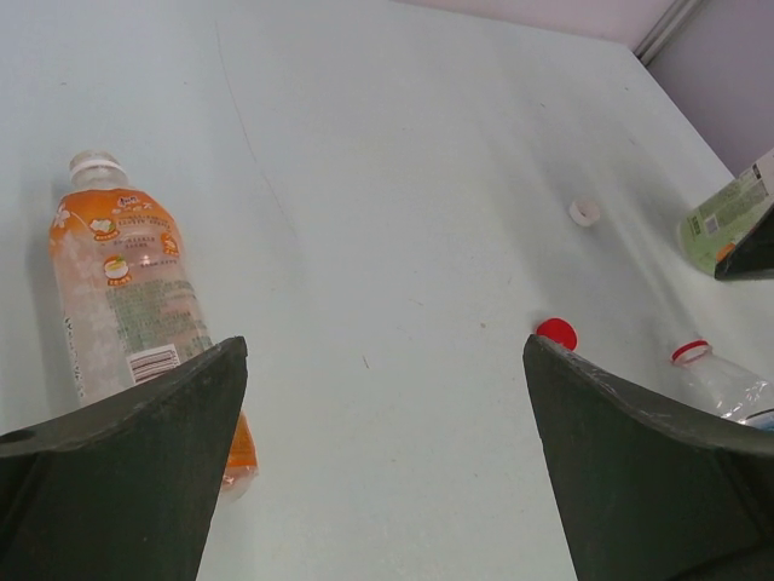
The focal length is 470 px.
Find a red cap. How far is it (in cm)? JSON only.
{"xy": [558, 329], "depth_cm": 38.2}
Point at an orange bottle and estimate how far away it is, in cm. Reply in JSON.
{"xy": [136, 326], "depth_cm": 22.7}
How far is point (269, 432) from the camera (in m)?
0.275
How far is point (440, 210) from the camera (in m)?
0.424
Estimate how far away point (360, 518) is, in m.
0.268
